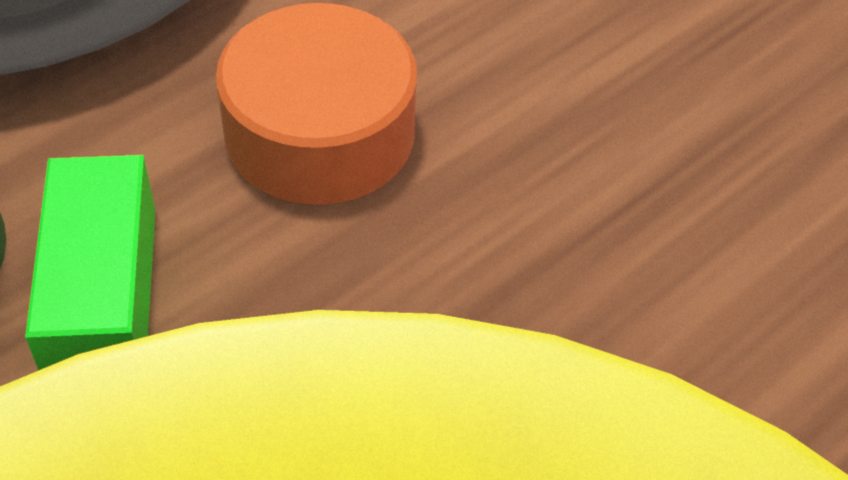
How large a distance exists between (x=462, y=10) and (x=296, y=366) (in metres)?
0.127

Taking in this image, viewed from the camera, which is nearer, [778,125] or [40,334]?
[40,334]

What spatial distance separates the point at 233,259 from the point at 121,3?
7.5cm

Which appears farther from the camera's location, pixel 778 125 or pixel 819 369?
pixel 778 125

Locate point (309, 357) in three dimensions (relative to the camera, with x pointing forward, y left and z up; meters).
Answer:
(0.241, 0.021, -0.022)

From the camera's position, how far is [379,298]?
0.908 ft

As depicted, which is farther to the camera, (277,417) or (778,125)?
(778,125)

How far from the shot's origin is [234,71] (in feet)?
0.935

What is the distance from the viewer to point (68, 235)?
259 millimetres

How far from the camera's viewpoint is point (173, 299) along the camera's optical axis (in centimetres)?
27.5

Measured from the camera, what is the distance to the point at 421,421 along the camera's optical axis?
0.785 ft

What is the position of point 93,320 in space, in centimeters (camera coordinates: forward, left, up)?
(24.7, 6.3, -1.5)

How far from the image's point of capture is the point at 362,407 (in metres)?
0.239

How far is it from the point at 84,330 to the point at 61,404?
18 mm

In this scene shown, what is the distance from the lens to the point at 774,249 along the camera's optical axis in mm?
288

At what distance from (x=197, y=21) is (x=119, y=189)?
0.244ft

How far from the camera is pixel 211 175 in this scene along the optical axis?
0.296 metres
